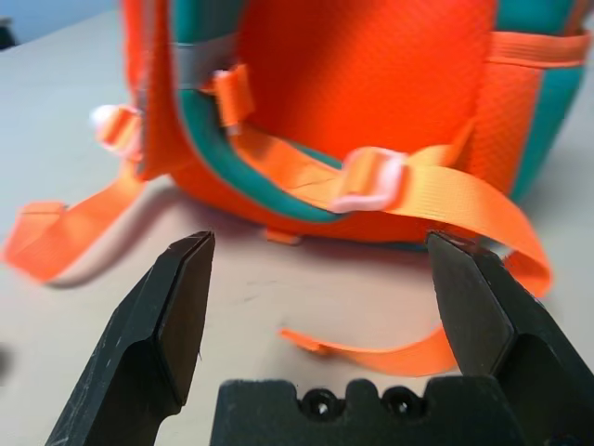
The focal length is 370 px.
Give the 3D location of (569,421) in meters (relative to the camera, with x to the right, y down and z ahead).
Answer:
(0.049, 0.035, 0.064)

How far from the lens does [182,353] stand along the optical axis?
0.087 metres

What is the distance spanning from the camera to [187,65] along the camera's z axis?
15.8 centimetres

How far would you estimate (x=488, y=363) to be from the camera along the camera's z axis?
0.083 metres

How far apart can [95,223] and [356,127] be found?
0.582 feet

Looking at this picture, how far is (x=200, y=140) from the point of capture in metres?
0.170

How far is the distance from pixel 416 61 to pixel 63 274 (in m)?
0.235

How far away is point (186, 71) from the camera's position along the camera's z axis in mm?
159

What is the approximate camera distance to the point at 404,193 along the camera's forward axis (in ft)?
0.513

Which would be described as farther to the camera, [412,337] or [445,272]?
[412,337]

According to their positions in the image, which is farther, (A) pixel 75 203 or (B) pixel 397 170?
(A) pixel 75 203

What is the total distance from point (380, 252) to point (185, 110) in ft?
0.430

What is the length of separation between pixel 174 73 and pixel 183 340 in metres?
0.123

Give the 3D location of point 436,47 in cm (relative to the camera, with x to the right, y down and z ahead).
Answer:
(6.7, -8.1, 16.9)

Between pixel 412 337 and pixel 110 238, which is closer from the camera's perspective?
pixel 412 337

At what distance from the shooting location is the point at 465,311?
0.097 m

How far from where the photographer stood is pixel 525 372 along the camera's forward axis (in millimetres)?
75
